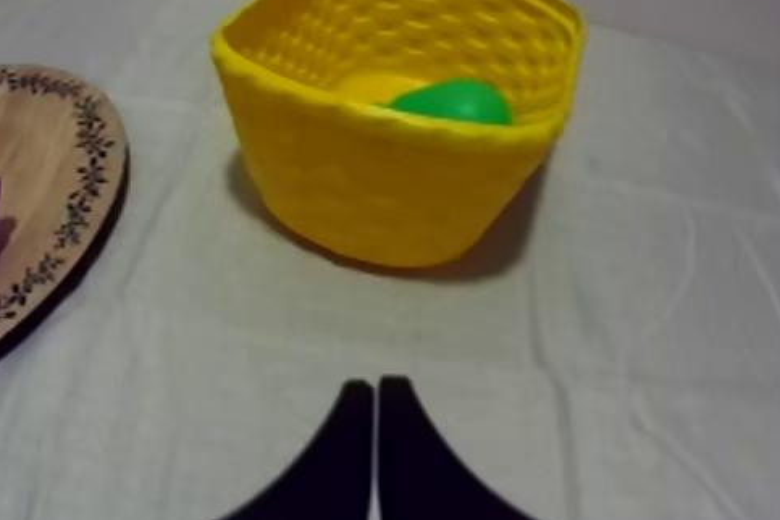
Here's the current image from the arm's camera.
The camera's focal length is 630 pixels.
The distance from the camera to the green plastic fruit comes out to 15.0in.
